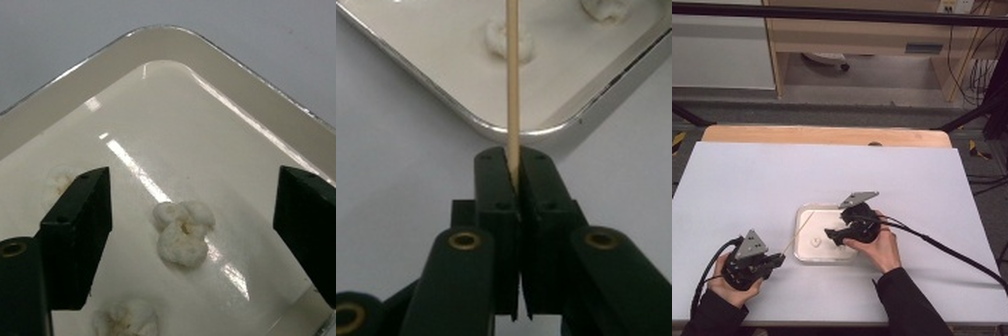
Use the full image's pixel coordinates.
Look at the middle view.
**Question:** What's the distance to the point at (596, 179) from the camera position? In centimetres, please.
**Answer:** The camera is 15.8cm from the point at (596, 179).

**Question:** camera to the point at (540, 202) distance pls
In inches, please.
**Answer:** I'd say 3.1in.

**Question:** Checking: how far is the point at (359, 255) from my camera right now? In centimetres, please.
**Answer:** I'd say 13.0cm.

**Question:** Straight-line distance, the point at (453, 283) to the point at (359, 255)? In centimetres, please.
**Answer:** Around 8.3cm, point to point.

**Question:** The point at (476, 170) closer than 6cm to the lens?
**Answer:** No.

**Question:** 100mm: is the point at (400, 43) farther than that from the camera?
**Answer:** Yes.

